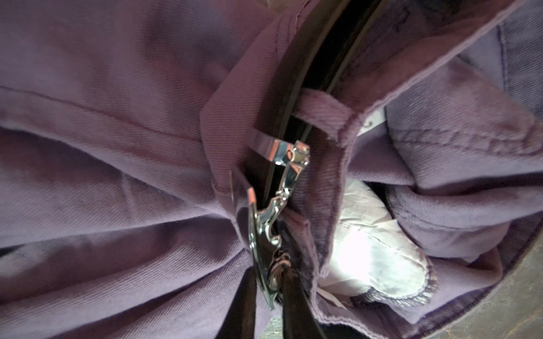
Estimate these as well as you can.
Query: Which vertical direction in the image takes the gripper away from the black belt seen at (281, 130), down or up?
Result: Down
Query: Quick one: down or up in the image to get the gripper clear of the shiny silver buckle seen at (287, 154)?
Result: Down
